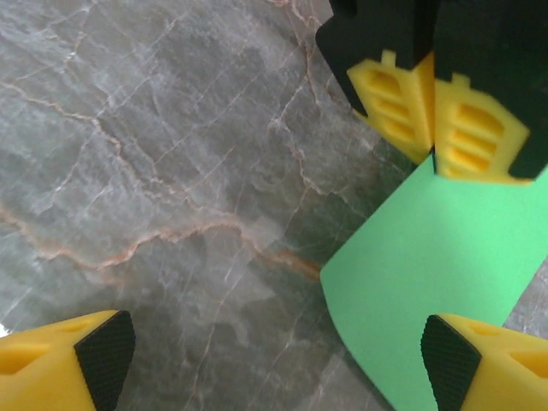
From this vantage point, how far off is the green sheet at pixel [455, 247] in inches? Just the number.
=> 5.2
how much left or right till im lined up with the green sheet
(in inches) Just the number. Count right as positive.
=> 2.7
